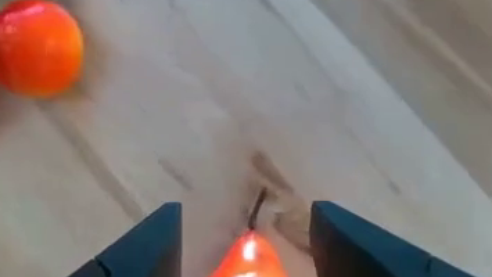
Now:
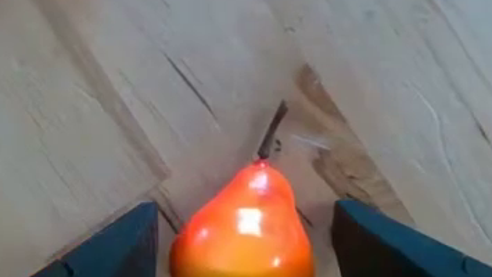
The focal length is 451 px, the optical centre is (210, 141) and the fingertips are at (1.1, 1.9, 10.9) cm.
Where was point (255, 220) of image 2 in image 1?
out of view
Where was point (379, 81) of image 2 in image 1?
[313, 158]
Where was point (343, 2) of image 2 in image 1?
[281, 103]
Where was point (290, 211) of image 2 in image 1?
[278, 269]
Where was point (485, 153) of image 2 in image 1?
[398, 204]
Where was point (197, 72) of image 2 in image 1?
[181, 165]
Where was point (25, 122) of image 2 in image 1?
[55, 215]
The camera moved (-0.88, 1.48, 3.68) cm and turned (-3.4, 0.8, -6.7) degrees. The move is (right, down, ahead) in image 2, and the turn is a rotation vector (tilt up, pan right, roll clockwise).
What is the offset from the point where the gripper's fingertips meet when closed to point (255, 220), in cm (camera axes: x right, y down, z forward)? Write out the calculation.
In image 1: out of view, so can't triangulate
Estimated depth ≈ 9.8 cm
Right of the camera = (x - centre x) · depth / focal length = (255 - 210) · 9.8 / 451 = 1.0 cm
Down from the camera = (y - centre y) · depth / focal length = (220 - 141) · 9.8 / 451 = 1.7 cm
Offset = (right, down, depth) - fingertips = (1.0, 1.7, 9.8) - (1.1, 1.9, 10.9) = (-0.1, -0.2, -1.1) cm
Is that point where the fingertips would close? yes
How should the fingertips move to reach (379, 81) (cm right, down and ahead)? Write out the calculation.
In image 1: (313, 158)
Lens distortion: small
Corrected for the turn = (313, 158) rotated by (3.4, -0.8, 6.7) degrees = (305, 143)
Parallax in x = 305 - 379 = -74 px
Pixels from centre = 305 - 210 = 95 px
Depth = (focal length · move right - pixels from centre · move ahead) / parallax = (451 · (-0.88) - 95 · 3.68) / (-74) = (-396.88 - 349.6) / (-74) = -746.48 / (-74) = 10.1 cm
Right of the camera = (x - centre x) · depth / focal length = (379 - 210) · 10.1 / 451 = 3.8 cm
Down from the camera = (y - centre y) · depth / focal length = (81 - 141) · 10.1 / 451 = -1.3 cm
Offset = (right, down, depth) - fingertips = (3.8, -1.3, 10.1) - (1.1, 1.9, 10.9) = (2.7, -3.2, -0.8) cm
Is that point where the fingertips would close? no
